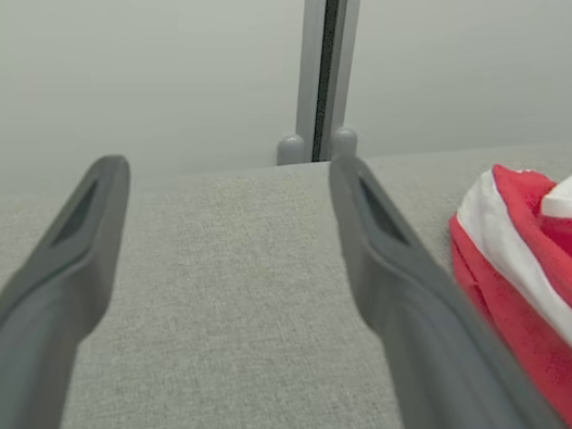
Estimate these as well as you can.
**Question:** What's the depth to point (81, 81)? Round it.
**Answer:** 63 centimeters

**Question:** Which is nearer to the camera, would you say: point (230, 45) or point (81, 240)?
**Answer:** Point (81, 240)

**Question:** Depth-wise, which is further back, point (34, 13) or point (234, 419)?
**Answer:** Point (34, 13)

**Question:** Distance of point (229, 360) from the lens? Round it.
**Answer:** 27 centimeters

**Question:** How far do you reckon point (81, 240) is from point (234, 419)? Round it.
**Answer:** 18 centimeters

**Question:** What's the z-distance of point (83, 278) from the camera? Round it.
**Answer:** 8 centimeters

